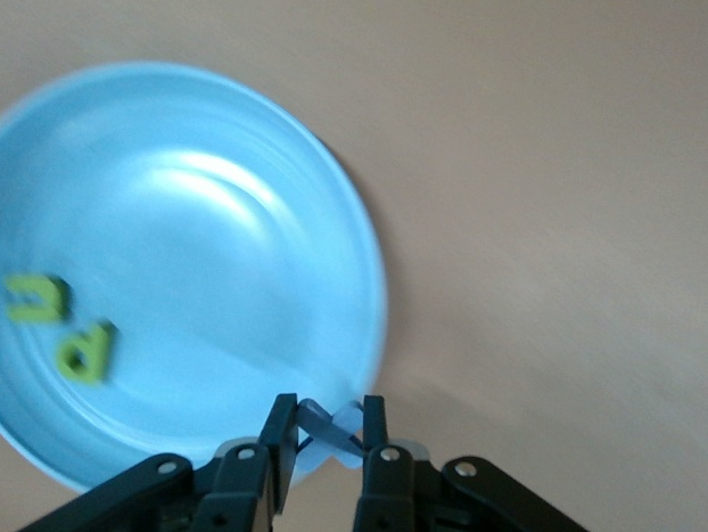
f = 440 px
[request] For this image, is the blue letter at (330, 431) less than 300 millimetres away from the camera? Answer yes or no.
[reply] Yes
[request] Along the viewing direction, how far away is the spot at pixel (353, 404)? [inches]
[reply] 5.9 inches
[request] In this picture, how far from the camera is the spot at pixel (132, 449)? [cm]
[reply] 21.5 centimetres
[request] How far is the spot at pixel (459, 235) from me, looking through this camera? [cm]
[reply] 20.5 centimetres
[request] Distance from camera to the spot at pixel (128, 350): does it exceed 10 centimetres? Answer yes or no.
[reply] Yes
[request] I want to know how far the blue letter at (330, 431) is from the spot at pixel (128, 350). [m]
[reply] 0.125 metres
